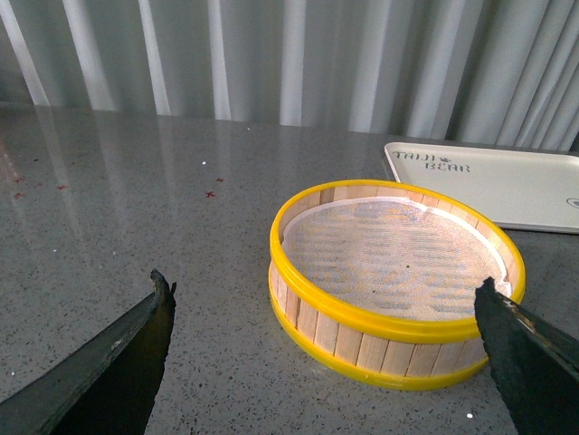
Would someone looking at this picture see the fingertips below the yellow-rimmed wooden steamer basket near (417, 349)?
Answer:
No.
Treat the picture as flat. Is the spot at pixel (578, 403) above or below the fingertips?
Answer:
The spot at pixel (578, 403) appears below the fingertips in the picture.
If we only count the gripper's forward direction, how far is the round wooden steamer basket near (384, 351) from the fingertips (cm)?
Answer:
Roughly 9.3 centimetres ahead of the tips.
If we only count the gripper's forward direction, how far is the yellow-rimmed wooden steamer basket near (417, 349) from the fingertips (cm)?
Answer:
Roughly 9.1 centimetres ahead of the tips.
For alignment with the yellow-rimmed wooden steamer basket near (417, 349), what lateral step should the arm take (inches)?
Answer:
About 3.1 inches right.
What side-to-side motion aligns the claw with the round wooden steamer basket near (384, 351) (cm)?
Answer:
5.8 centimetres right, approximately.
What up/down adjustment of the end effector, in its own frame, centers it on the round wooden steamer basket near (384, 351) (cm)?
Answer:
Go 13.1 centimetres down.
